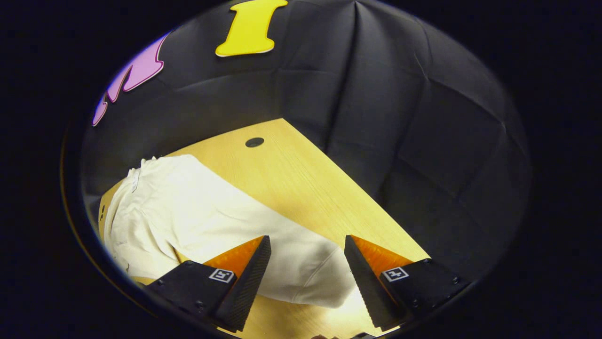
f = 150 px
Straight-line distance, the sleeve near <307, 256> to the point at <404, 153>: 444 millimeters.
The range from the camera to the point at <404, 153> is 402 millimeters.
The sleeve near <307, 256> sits 169 millimeters from the camera.
